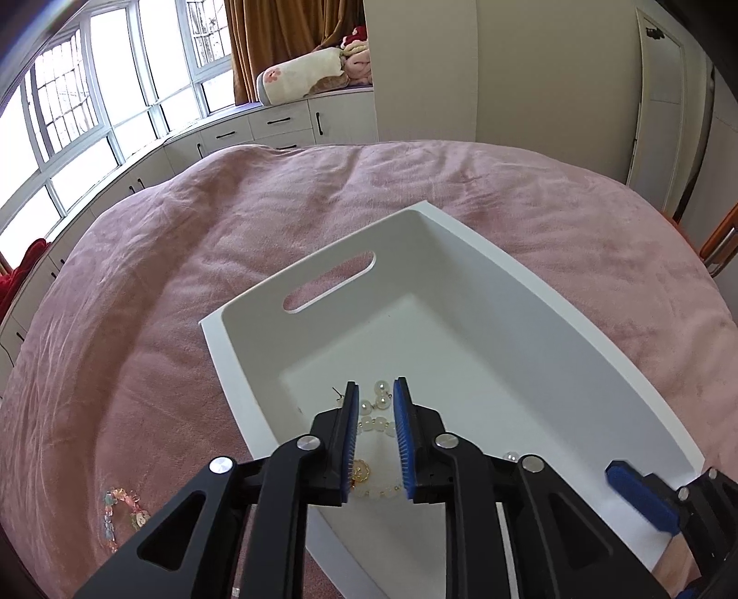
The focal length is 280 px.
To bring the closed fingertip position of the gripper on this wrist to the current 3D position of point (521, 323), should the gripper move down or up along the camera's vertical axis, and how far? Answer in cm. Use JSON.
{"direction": "up", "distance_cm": 3.1}

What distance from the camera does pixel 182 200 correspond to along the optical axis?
0.374 meters

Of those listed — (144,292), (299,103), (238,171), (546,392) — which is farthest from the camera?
(299,103)

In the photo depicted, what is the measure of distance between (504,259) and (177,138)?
200.4 centimetres

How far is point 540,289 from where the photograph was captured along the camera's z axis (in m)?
0.145

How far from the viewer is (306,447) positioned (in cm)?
7.4

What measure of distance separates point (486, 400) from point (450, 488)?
160mm

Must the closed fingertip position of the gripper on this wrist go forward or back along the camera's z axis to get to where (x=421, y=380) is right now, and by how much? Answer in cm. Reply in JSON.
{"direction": "forward", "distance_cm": 9.3}

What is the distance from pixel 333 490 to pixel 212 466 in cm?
3.5

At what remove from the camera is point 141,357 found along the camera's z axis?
0.744 feet

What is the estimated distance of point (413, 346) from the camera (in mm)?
243

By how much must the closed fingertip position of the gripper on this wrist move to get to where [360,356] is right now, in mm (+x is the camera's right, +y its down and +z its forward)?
(-10, -1, 111)

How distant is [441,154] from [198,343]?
0.509 m

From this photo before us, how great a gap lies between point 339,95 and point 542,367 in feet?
4.634

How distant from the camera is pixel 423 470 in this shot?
0.069 meters

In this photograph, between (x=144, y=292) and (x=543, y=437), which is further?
(x=144, y=292)

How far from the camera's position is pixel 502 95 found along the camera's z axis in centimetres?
72.6

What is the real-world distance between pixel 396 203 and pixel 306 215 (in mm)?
125

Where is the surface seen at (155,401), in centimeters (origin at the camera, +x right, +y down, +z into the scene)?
(-19.9, 7.6, 19.6)

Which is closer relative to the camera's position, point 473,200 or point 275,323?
point 275,323

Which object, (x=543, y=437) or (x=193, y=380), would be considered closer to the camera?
(x=543, y=437)

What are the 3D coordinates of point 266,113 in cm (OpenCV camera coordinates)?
(-54.8, -107.1, 112.3)

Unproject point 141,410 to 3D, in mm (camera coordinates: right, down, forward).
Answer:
(-215, 86, 189)

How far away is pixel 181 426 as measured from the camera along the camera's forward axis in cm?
18.8

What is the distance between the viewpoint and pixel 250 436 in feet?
0.364

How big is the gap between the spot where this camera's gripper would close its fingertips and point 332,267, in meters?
0.097

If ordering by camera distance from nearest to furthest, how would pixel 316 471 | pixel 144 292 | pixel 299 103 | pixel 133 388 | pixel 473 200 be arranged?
pixel 316 471 → pixel 133 388 → pixel 144 292 → pixel 473 200 → pixel 299 103
